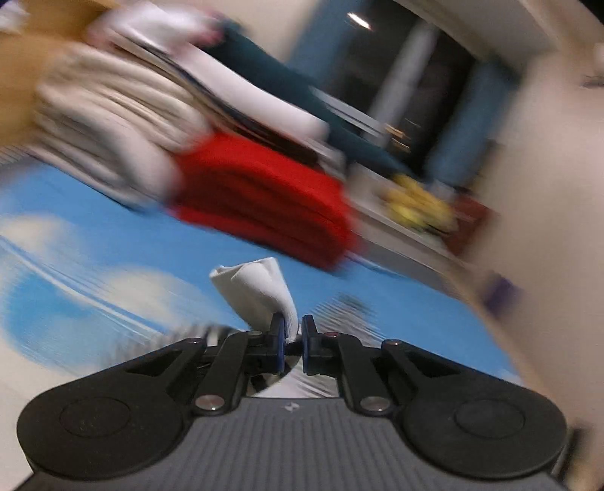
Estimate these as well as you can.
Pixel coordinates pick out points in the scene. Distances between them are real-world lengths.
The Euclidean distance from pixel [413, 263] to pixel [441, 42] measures 1.86 m.
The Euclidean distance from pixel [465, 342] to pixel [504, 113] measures 1.90 m.
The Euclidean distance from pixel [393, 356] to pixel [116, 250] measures 0.57 m.
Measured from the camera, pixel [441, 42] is 1.57 m away.
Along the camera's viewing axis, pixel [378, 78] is 1.76 m out.
